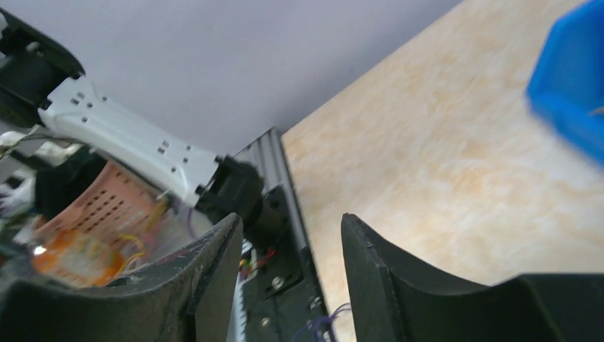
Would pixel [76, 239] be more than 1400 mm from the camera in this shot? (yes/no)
no
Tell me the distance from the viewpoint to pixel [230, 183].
408 mm
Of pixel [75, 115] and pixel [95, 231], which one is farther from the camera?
pixel [95, 231]
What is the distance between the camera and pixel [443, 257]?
326 mm
